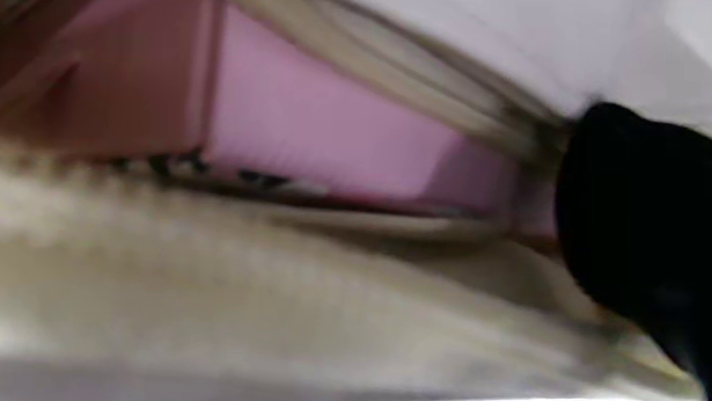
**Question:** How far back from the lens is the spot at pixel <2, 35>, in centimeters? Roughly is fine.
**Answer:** About 7 centimeters.

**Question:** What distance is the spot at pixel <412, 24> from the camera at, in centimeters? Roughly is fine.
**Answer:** Looks like 7 centimeters.

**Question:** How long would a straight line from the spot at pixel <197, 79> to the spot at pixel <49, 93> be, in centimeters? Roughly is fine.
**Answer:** Close to 2 centimeters.

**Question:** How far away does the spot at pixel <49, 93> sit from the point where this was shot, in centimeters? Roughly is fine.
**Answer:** Its depth is about 7 centimeters.

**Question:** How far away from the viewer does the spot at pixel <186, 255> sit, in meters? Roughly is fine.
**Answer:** About 0.06 meters from the camera.

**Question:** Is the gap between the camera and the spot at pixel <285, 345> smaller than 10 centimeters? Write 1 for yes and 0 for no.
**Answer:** 1

